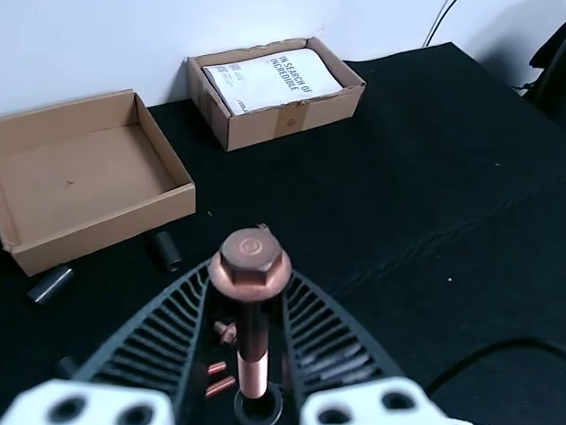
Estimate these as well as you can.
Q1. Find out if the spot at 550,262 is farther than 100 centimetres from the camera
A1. No.

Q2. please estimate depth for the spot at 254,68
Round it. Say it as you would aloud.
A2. Fifty-two centimetres.

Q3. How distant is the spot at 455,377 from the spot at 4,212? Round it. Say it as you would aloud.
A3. Forty-one centimetres.

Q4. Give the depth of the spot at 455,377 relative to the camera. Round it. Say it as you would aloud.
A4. Thirty-six centimetres.

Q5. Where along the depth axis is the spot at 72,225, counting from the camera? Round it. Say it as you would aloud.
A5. Thirty-seven centimetres.

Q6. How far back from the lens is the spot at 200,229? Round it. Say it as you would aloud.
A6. Forty centimetres.

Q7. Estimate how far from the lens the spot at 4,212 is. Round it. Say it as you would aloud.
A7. Thirty-five centimetres.

